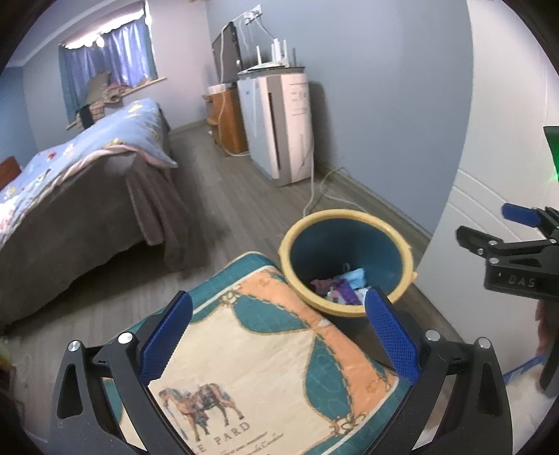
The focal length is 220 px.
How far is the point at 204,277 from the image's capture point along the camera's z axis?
2.344 feet

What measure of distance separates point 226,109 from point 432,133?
1.276 meters

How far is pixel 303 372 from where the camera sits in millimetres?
263

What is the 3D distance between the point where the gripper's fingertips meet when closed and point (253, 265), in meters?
0.300

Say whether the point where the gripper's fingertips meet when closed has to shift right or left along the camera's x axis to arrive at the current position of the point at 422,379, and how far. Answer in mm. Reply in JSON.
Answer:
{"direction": "right", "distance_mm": 44}

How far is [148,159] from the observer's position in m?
0.597

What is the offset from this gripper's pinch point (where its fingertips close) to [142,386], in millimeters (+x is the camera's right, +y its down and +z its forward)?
(-41, 12, -89)

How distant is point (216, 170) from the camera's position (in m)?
1.361

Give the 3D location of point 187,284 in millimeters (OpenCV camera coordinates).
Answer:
(-325, 187, 693)

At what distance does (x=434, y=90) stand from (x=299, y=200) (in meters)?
0.736

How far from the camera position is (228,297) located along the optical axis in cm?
37.0

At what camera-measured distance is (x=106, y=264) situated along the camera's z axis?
2.591 feet

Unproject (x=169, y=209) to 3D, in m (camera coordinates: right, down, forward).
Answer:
(-0.410, -0.082, 0.719)

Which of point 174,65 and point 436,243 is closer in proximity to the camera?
point 436,243

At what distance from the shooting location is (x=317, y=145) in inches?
42.69

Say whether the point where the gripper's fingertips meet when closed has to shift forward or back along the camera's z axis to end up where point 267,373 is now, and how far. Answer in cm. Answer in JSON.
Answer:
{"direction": "forward", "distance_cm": 13.9}

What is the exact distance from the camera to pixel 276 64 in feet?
2.756

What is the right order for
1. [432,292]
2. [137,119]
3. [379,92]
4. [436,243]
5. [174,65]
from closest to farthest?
1. [436,243]
2. [432,292]
3. [379,92]
4. [137,119]
5. [174,65]

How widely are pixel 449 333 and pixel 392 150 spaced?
644 millimetres

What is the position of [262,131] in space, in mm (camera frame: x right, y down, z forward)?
(-83, -472, 946)

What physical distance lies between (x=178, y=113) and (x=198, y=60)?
0.826 m

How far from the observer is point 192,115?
8.372 feet

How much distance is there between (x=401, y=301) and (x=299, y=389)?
46.0 cm

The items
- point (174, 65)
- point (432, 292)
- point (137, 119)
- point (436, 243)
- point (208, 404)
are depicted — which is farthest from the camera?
point (174, 65)

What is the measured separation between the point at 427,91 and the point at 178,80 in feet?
9.827

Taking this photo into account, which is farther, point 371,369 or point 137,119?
point 137,119

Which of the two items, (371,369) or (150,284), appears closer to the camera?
(371,369)
